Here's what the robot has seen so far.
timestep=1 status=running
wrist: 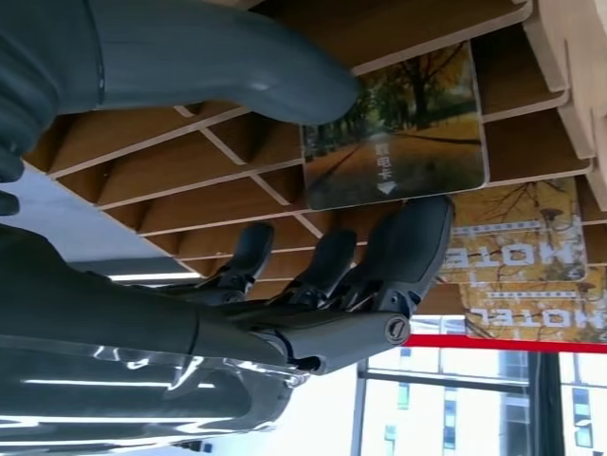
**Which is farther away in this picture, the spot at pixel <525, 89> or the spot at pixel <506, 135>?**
spot at pixel <506, 135>

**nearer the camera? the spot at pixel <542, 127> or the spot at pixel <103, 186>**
spot at pixel <542, 127>

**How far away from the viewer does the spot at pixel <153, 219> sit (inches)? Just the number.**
8.1

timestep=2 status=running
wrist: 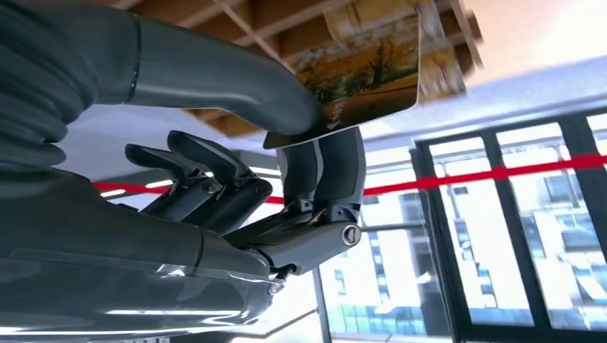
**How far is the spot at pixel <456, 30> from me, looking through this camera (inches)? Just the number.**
6.4

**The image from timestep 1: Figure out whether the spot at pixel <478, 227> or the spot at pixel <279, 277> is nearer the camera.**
spot at pixel <478, 227>

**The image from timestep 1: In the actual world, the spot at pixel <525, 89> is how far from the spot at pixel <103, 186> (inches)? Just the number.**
7.2

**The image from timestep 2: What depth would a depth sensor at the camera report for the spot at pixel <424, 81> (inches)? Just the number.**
7.3

